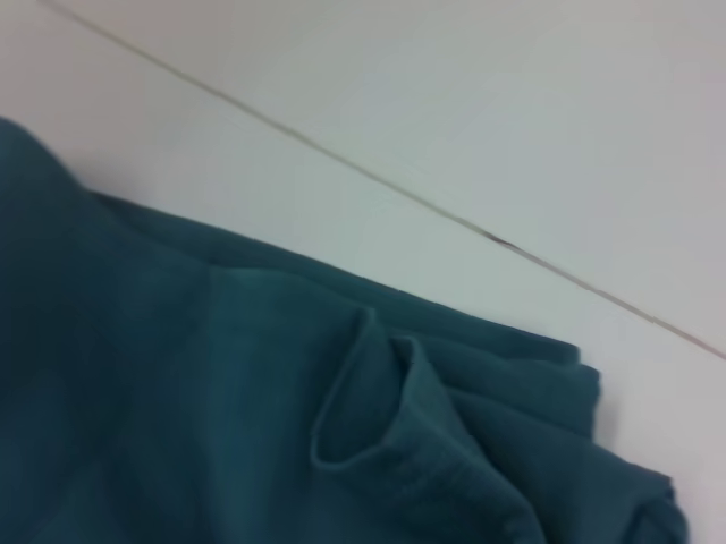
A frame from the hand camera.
(1) So how far away from us is the surface at (575, 289) in this picture?
[1] 551 mm
[2] 1013 mm
[3] 163 mm
[4] 300 mm
Solution: [4]
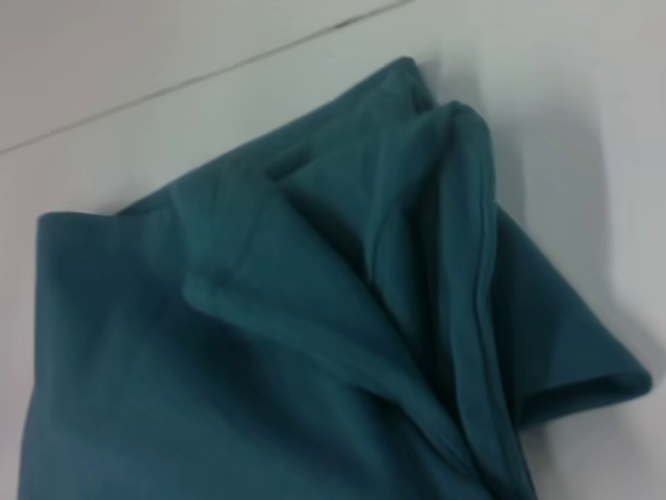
(2) So how far away from us is the shirt located at (259, 344) in this picture?
[1] 268 mm
[2] 482 mm
[3] 1562 mm
[4] 868 mm
Solution: [1]
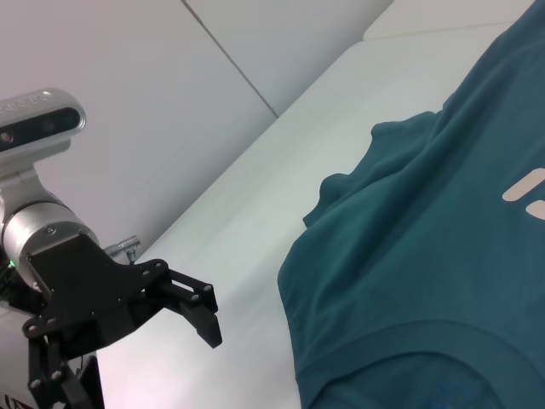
(3) So how far away from us is the shirt located at (426, 256) in this picture?
[1] 385 mm
[2] 231 mm
Solution: [1]
